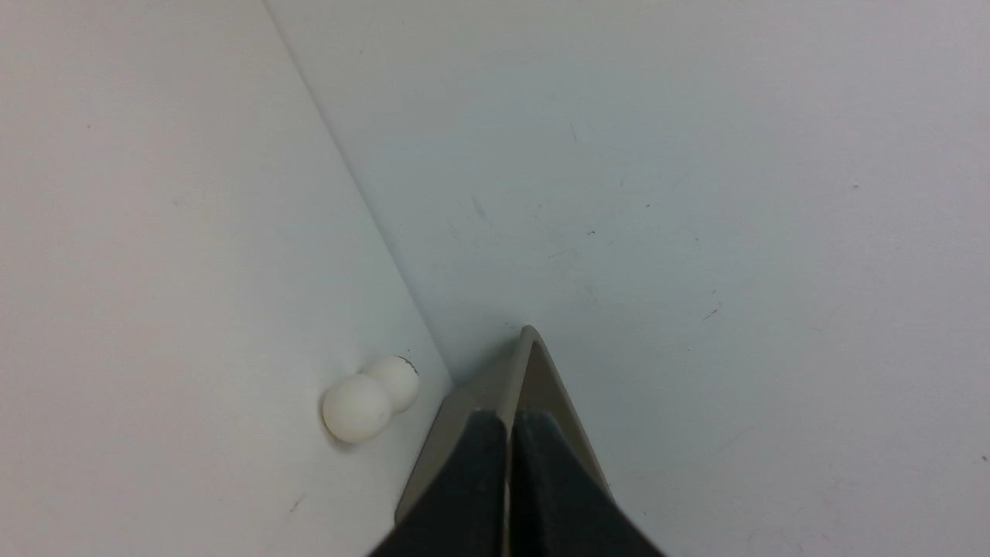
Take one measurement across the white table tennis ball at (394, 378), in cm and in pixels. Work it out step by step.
Physical size ≈ 3.6 cm
Endpoints: (380, 359), (412, 402)
Size in the image = sqrt((412 - 380)^2 + (402 - 359)^2) = 54 px
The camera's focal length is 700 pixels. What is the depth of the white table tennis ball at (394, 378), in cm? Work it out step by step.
Distance = focal length * physical size / size in the image = 700 * 3.6 / 54 = 46.7 cm
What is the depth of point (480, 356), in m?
0.621
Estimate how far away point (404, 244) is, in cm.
59.0
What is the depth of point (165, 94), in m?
0.385
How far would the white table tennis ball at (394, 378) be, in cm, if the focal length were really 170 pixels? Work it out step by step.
Distance = focal length * physical size / size in the image = 170 * 3.6 / 54 = 11.3 cm
